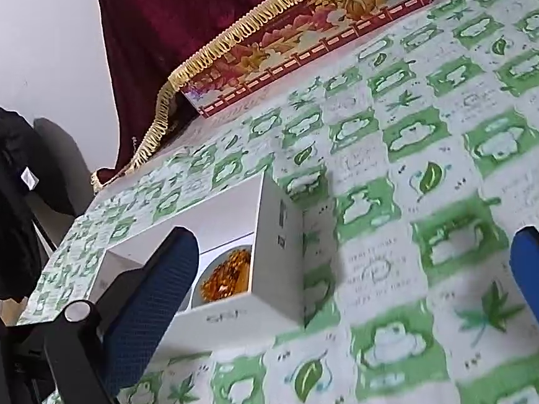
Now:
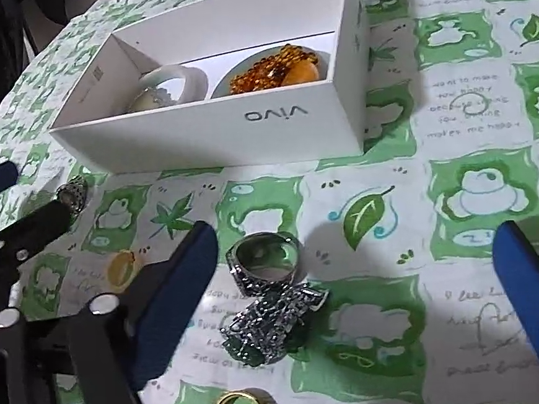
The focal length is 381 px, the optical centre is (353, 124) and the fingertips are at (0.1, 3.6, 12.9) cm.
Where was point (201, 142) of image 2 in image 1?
[185, 343]
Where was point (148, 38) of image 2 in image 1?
[137, 250]
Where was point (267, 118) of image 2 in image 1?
[222, 320]
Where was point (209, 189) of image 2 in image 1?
[204, 369]
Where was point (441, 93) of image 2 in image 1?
[355, 265]
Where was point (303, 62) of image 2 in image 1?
[246, 266]
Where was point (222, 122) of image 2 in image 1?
[195, 327]
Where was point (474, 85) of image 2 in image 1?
[380, 252]
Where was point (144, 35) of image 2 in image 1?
[132, 248]
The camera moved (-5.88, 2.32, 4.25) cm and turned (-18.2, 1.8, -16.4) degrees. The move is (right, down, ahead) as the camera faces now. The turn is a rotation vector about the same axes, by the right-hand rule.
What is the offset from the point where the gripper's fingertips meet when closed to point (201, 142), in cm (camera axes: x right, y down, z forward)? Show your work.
Match in image 1: (185, 343)
Lens distortion: too large to triangulate
Depth: about 16.6 cm
Right of the camera: about -7.0 cm
Down from the camera: about 0.8 cm
From the fingertips = (right, down, depth) - fingertips = (-7.0, 0.8, 16.6) - (0.1, 3.6, 12.9) = (-7.1, -2.8, 3.7) cm
If I closed now, would that point be between the fingertips? no
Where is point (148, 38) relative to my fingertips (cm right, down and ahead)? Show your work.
Match in image 1: (137, 250)
Lens distortion: too large to triangulate
Depth: about 23.7 cm
Right of the camera: about -14.5 cm
Down from the camera: about -6.1 cm
From the fingertips = (right, down, depth) - fingertips = (-14.5, -6.1, 23.7) - (0.1, 3.6, 12.9) = (-14.6, -9.7, 10.8) cm
If I closed now, would that point be between the fingertips? no
